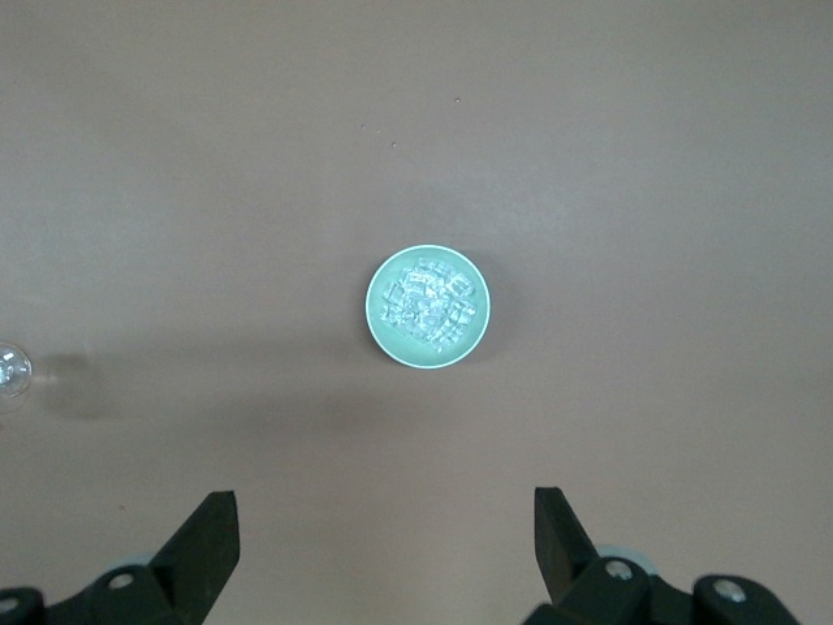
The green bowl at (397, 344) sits 410mm from the gripper's fingertips.
